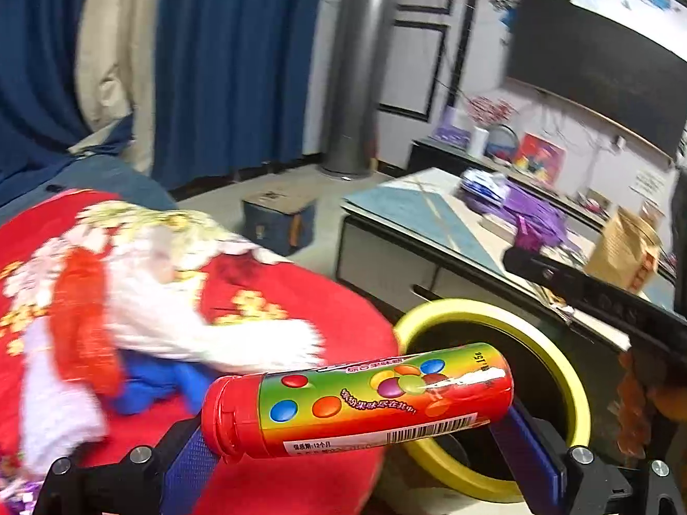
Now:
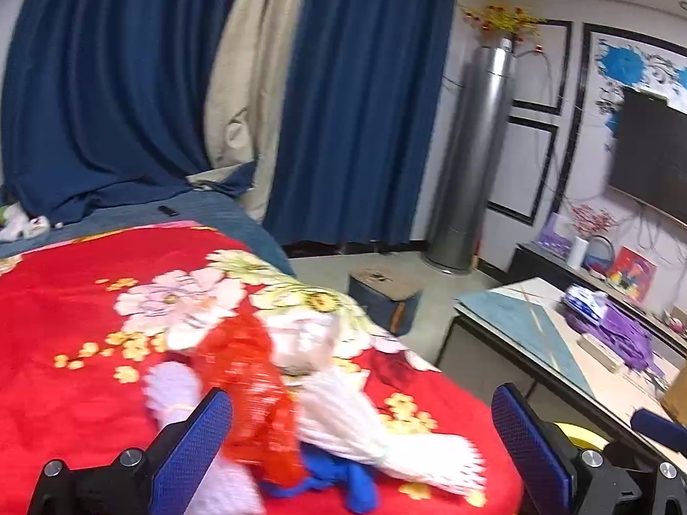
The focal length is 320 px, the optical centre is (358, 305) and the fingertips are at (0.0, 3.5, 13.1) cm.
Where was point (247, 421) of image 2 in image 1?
[63, 340]
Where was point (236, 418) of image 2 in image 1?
[57, 338]
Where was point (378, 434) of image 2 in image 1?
[194, 328]
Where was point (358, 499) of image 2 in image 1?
[192, 400]
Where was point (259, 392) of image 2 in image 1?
[69, 308]
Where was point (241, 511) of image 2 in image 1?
[82, 427]
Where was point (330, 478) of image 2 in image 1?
[166, 384]
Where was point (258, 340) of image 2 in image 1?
[89, 268]
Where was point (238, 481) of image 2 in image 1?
[78, 400]
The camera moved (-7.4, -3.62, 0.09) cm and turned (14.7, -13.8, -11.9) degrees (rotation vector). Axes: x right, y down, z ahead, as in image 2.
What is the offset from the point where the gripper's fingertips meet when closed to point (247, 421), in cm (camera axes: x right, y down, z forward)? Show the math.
Match in image 1: (63, 340)
Lens distortion: too large to triangulate
Depth ≈ 14.2 cm
Right of the camera ≈ -5.4 cm
Down from the camera ≈ 5.7 cm
From the fingertips = (right, down, depth) - fingertips = (-5.4, 5.7, 14.2) - (0.0, 3.5, 13.1) = (-5.4, 2.2, 1.1) cm
Is that point where the fingertips would close? no
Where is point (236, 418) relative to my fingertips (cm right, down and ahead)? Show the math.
Match in image 1: (57, 338)
Lens distortion: too large to triangulate
Depth ≈ 14.4 cm
Right of the camera ≈ -6.1 cm
Down from the camera ≈ 5.7 cm
From the fingertips = (right, down, depth) - fingertips = (-6.1, 5.7, 14.4) - (0.0, 3.5, 13.1) = (-6.1, 2.2, 1.3) cm
Is that point where the fingertips would close? no
